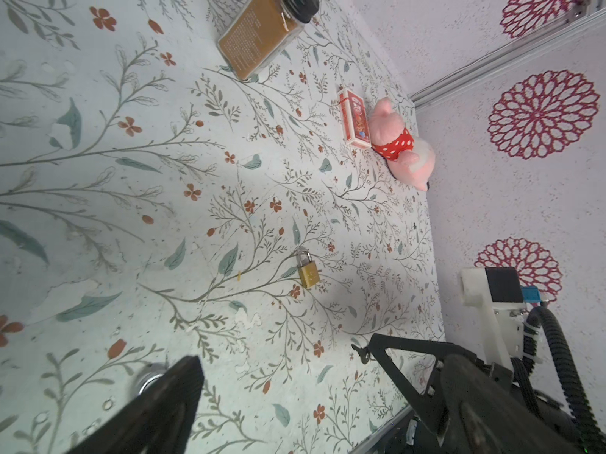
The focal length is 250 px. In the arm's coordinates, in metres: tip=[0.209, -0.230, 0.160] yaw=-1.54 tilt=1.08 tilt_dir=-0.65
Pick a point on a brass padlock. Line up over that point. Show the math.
Brass padlock: at (307, 267)
Spot straight below the gripper: (161, 340)
Error right in the image ≈ 0.141 m
Error up in the image ≈ 0.064 m
Image right, in the arm's axes = (cos(yaw), sin(yaw)) = (cos(-1.54), sin(-1.54)) = (0.031, -1.000)
Image up, in the arm's axes = (-sin(yaw), cos(yaw)) = (1.000, 0.031)
Move = error right × image right + error up × image up = 0.141 × (0.031, -1.000) + 0.064 × (1.000, 0.031) = (0.068, -0.139) m
New position = tip + move = (0.209, -0.230) + (0.068, -0.139) = (0.277, -0.369) m
Distance to move = √(0.068² + (-0.139)²) = 0.155 m
Lined up before moving (within 0.02 m)? 0.155 ≥ 0.02, so no
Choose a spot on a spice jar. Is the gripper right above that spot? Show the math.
Spice jar: at (269, 22)
Spot straight below the gripper: (161, 340)
Error right in the image ≈ 0.024 m
Error up in the image ≈ 0.255 m
Image right, in the arm's axes = (cos(yaw), sin(yaw)) = (cos(-1.54), sin(-1.54)) = (0.031, -1.000)
Image up, in the arm's axes = (-sin(yaw), cos(yaw)) = (1.000, 0.031)
Move = error right × image right + error up × image up = 0.024 × (0.031, -1.000) + 0.255 × (1.000, 0.031) = (0.256, -0.016) m
New position = tip + move = (0.209, -0.230) + (0.256, -0.016) = (0.465, -0.246) m
Distance to move = √(0.256² + (-0.016)²) = 0.256 m
Lined up (within 0.02 m)? 0.256 ≥ 0.02, so no
